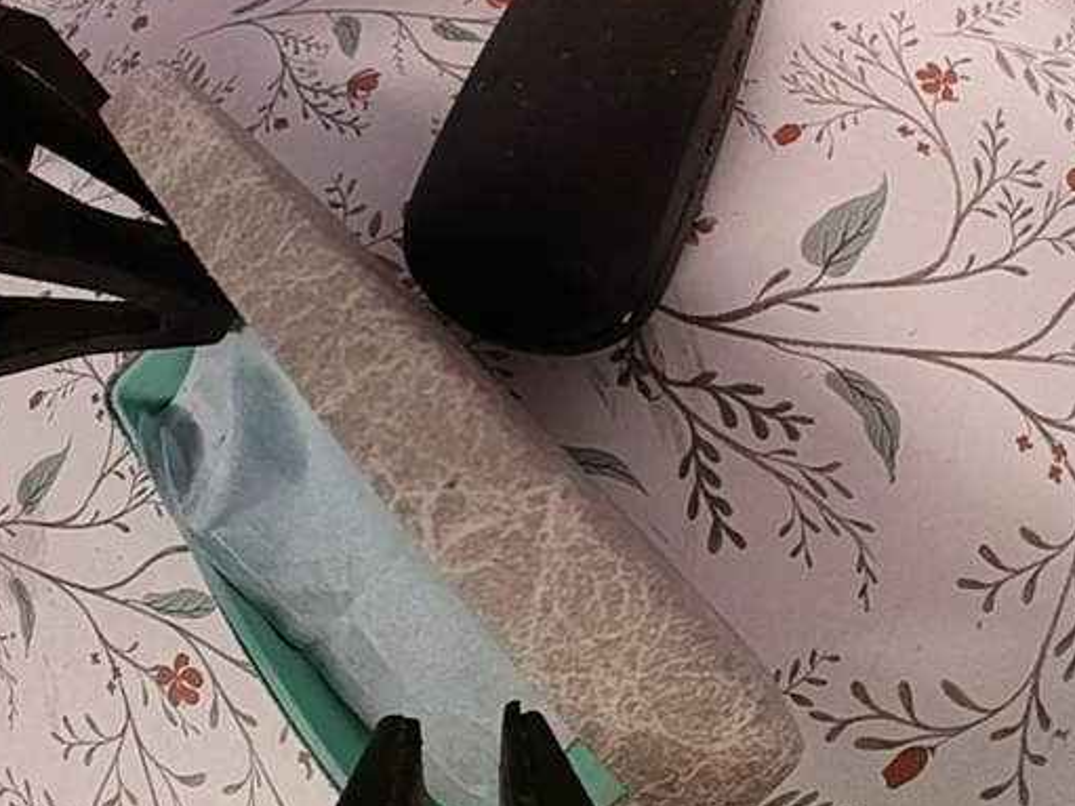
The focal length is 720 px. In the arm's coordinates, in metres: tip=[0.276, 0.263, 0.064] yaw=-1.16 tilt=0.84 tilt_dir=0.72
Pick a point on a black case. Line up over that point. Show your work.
Black case: at (552, 211)
Going straight down, the gripper lands at: (458, 741)
Offset right in the picture ≈ 0.014 m
Offset up in the picture ≈ 0.095 m
Picture right, in the arm's axes = (cos(yaw), sin(yaw)) = (cos(-1.16), sin(-1.16)) = (0.399, -0.917)
Picture up, in the arm's axes = (-sin(yaw), cos(yaw)) = (0.917, 0.399)
Move = offset right × picture right + offset up × picture up = 0.014 × (0.399, -0.917) + 0.095 × (0.917, 0.399) = (0.093, 0.025) m
New position = tip + move = (0.276, 0.263) + (0.093, 0.025) = (0.369, 0.288) m
Distance to move = √(0.093² + 0.025²) = 0.096 m
Lined up already (within 0.02 m)? 0.096 ≥ 0.02, so no
